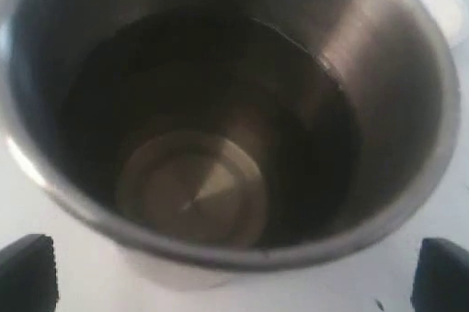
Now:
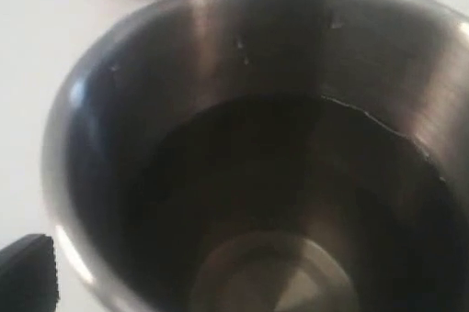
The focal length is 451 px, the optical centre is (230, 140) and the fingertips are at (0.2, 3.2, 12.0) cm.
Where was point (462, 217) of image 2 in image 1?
[353, 122]
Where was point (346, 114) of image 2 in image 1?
[263, 32]
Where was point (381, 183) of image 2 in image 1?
[292, 90]
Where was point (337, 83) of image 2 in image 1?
[255, 2]
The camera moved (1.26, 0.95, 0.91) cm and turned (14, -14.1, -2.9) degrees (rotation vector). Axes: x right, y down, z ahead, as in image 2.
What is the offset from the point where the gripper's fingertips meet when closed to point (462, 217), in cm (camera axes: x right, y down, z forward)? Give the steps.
In image 1: (353, 122)
Lens distortion: small
With the camera's turn undone = (353, 122) rotated by (-14, 14.1, 2.9) degrees = (487, 248)
Disparity in y = 248 - 217 = 31 px
Pixels from centre = 248 - 140 = 108 px
Depth = (focal length · move down - pixels from centre · move ahead) / disparity = (451 · 0.95 - 108 · 0.91) / 31 = (428.45 - 98.28) / 31 = 330.17 / 31 = 10.7 cm
Right of the camera = (x - centre x) · depth / focal length = (462 - 230) · 10.7 / 451 = 5.5 cm
Down from the camera = (y - centre y) · depth / focal length = (217 - 140) · 10.7 / 451 = 1.8 cm
Offset = (right, down, depth) - fingertips = (5.5, 1.8, 10.7) - (0.2, 3.2, 12.0) = (5.3, -1.4, -1.3) cm
Between the fingers? no
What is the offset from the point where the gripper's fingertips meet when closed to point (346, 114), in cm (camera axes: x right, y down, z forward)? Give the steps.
In image 1: (263, 32)
Lens distortion: small
With the camera's turn undone = (263, 32) rotated by (-14, 14.1, 2.9) degrees = (380, 147)
Disparity in x = 380 - 346 = 34 px
Pixels from centre = 380 - 230 = 150 px
Depth = (focal length · move right - pixels from centre · move ahead) / disparity = (451 · 1.26 - 150 · 0.91) / 34 = (568.26 - 136.5) / 34 = 431.76 / 34 = 12.7 cm
Right of the camera = (x - centre x) · depth / focal length = (346 - 230) · 12.7 / 451 = 3.3 cm
Down from the camera = (y - centre y) · depth / focal length = (114 - 140) · 12.7 / 451 = -0.7 cm
Offset = (right, down, depth) - fingertips = (3.3, -0.7, 12.7) - (0.2, 3.2, 12.0) = (3.1, -3.9, 0.7) cm
Between the fingers? no
